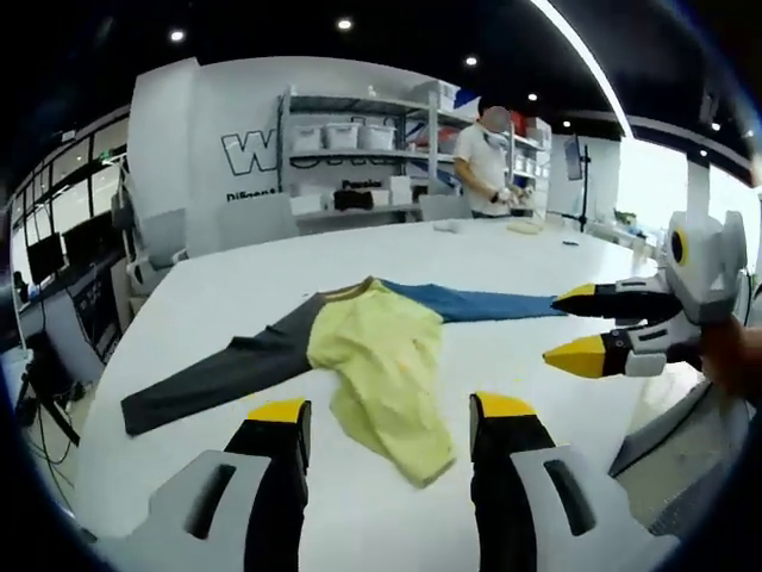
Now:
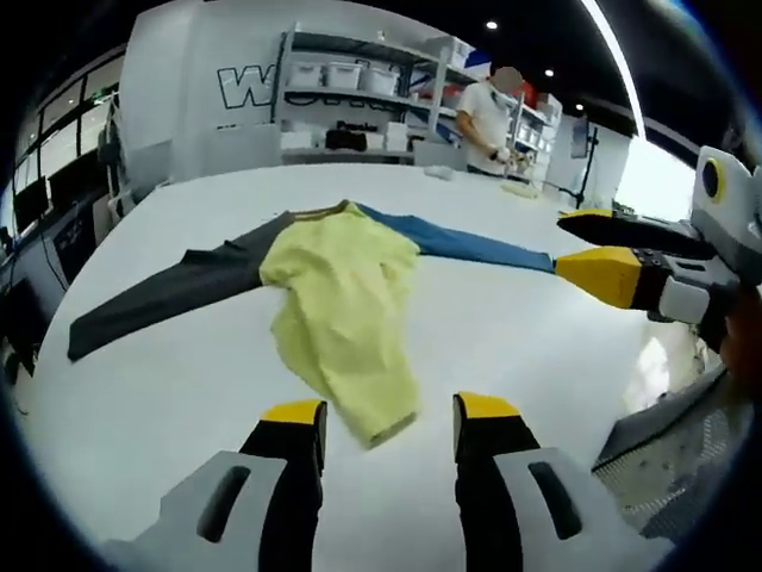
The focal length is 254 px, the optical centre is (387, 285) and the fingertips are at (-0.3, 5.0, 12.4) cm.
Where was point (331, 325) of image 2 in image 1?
[382, 402]
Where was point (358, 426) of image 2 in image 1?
[411, 474]
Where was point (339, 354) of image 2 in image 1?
[390, 421]
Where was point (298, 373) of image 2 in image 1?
[357, 440]
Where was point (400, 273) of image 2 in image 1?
[429, 346]
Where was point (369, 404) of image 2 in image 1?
[418, 457]
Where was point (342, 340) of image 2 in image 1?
[391, 411]
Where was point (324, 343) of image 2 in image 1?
[377, 415]
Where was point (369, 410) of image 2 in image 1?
[418, 461]
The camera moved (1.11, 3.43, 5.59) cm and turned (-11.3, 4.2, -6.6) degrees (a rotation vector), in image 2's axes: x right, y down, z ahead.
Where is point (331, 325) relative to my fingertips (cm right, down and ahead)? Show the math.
In image 1: (382, 402)
Lens distortion: small
Corrected for the turn = (382, 402) rotated by (11.3, -4.2, 6.6) degrees = (354, 344)
Shift in x = 354 − 331 = 23 px
Pixels from centre = 354 − 387 = -33 px
Depth = (focal length × move right − pixels from centre × move ahead) / shift = (254 × 1.11 − (-33) × 5.59) / 23 = (281.94 − (-184.47)) / 23 = 466.41 / 23 = 20.3 cm
Right of the camera = (x − centre x) × depth / focal length = (331 − 387) × 20.3 / 254 = -4.5 cm
Down from the camera = (y − centre y) × depth / focal length = (325 − 285) × 20.3 / 254 = 3.2 cm
Offset = (right, down, depth) − fingertips = (-4.5, 3.2, 20.3) − (-0.3, 5.0, 12.4) = (-4.2, -1.8, 7.9) cm
Is that point where the fingertips would close? no
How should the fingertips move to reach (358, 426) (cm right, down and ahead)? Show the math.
In image 1: (411, 474)
Lens distortion: too large to triangulate
Estimated depth ≈ 15.7 cm
Right of the camera ≈ -2.0 cm
Down from the camera ≈ 9.8 cm
Offset = (right, down, depth) − fingertips = (-2.0, 9.8, 15.7) − (-0.3, 5.0, 12.4) = (-1.7, 4.8, 3.3) cm
Is that point where the fingertips would close? no
